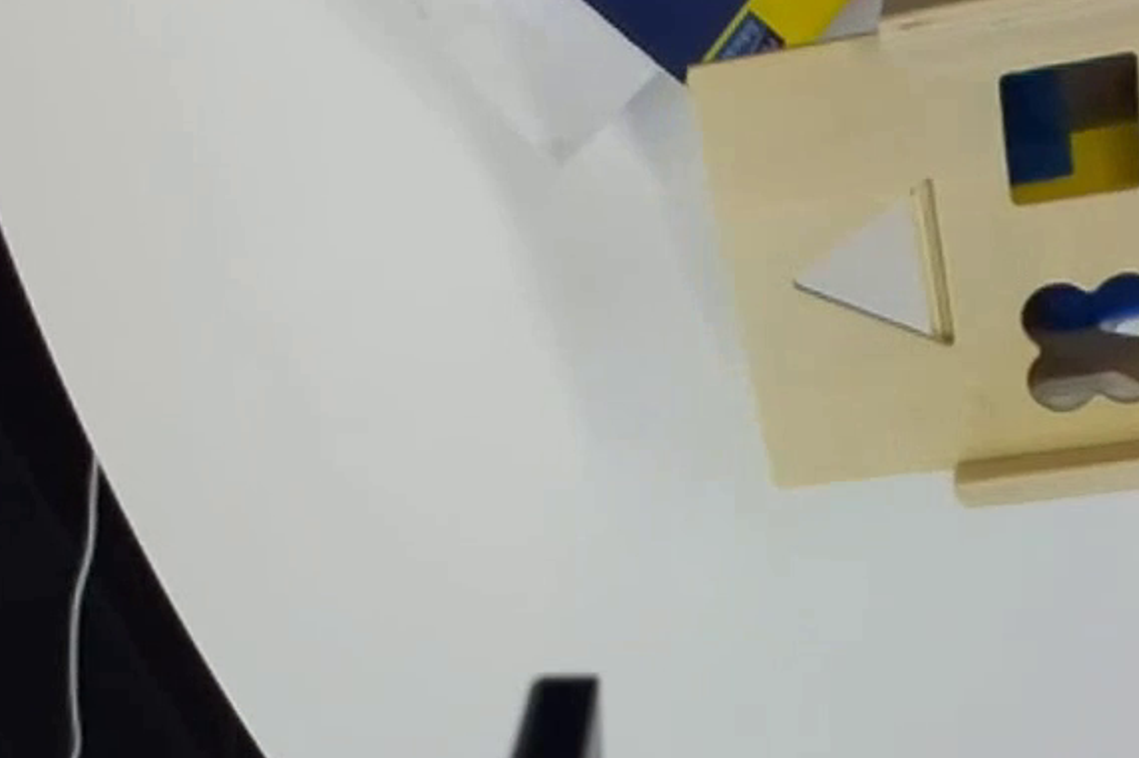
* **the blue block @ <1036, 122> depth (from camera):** 39.9 cm
